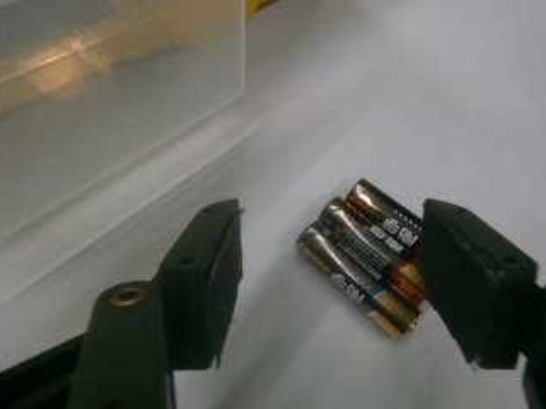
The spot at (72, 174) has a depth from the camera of 0.157 m.
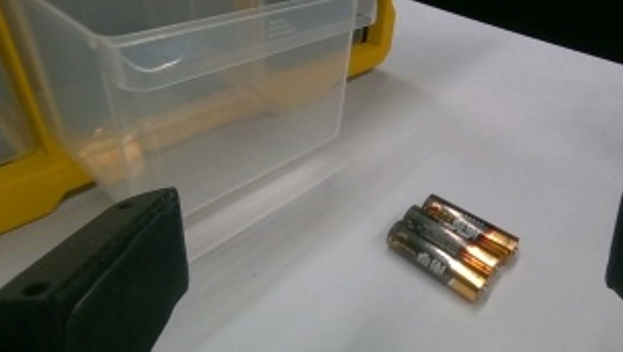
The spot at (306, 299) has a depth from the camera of 0.187 m.
